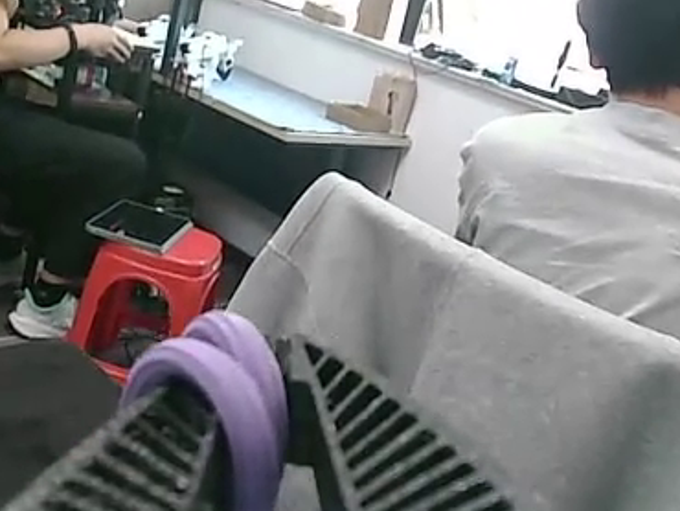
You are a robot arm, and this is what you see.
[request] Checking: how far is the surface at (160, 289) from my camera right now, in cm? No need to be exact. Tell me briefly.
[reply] The surface at (160, 289) lies at roughly 203 centimetres from the camera.
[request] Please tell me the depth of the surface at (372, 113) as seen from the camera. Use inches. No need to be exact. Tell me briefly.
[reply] The distance between the lens and the surface at (372, 113) is 103 inches.
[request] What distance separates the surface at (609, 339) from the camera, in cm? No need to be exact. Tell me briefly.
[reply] The estimated depth of the surface at (609, 339) from the camera is 66 centimetres.
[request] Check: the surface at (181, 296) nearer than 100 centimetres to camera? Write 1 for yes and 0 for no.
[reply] 0
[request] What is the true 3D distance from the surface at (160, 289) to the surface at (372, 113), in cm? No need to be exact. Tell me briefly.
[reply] The distance of the surface at (160, 289) from the surface at (372, 113) is about 96 centimetres.
